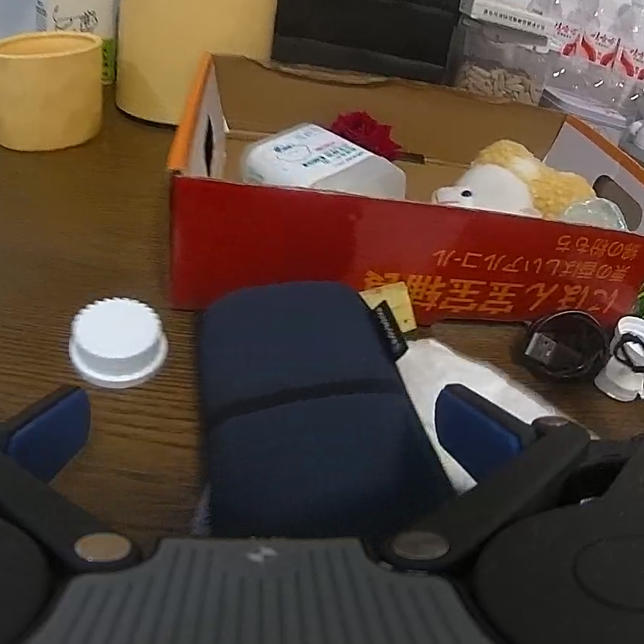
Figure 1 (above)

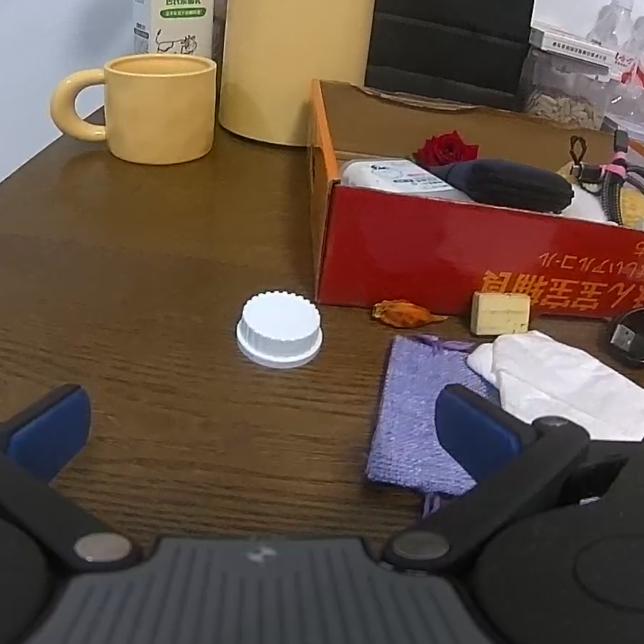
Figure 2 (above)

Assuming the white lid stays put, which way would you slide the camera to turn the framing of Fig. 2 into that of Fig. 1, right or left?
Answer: right
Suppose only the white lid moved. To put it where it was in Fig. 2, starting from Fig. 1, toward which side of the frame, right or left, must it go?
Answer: right
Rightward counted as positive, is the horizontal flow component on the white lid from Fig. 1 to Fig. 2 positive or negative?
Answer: positive
